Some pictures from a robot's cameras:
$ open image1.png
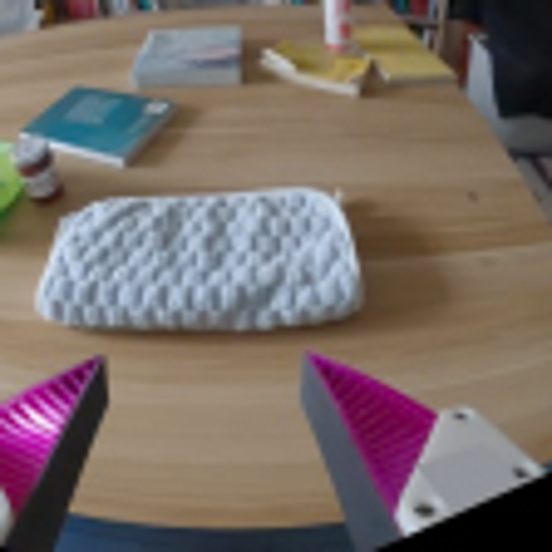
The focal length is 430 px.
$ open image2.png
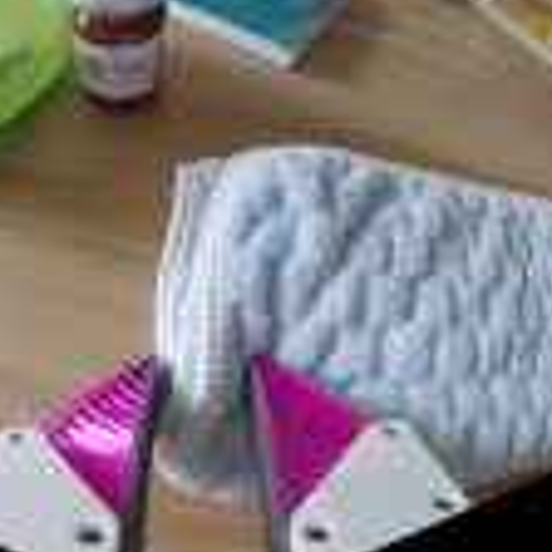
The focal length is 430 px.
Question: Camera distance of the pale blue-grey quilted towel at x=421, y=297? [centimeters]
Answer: 20.1 cm

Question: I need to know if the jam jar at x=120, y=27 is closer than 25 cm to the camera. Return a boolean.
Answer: true

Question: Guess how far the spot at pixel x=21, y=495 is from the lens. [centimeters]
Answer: 7.2 cm

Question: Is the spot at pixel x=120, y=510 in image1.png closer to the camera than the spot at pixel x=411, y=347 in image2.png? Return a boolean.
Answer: false

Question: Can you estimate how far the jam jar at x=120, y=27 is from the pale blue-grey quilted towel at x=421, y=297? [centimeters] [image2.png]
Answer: 20.5 cm

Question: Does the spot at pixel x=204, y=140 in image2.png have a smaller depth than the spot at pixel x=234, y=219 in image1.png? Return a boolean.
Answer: true

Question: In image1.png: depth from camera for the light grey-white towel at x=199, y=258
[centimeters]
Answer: 46.2 cm

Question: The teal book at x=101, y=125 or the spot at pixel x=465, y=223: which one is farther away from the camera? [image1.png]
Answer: the teal book at x=101, y=125

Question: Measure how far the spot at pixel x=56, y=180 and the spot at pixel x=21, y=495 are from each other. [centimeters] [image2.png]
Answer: 19.7 cm

